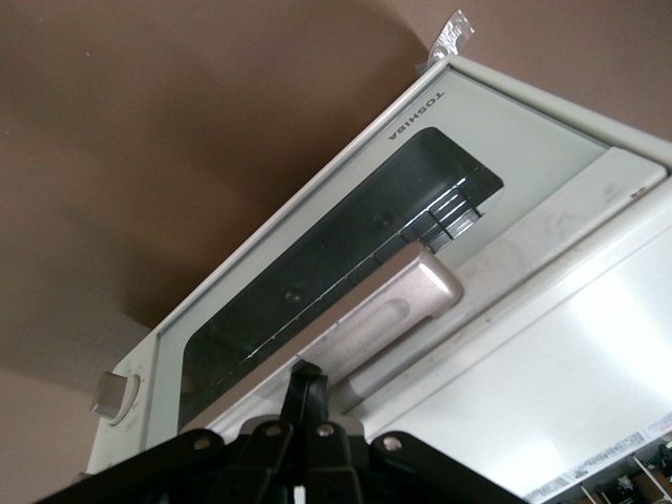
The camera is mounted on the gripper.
- The spot at pixel [44, 417] — depth?
- About 15.5 inches.
- Give the depth of the spot at pixel [421, 452] relative to the camera.
- About 3.9 inches.
- Depth estimate for the spot at pixel [585, 150], please.
- About 6.2 inches.
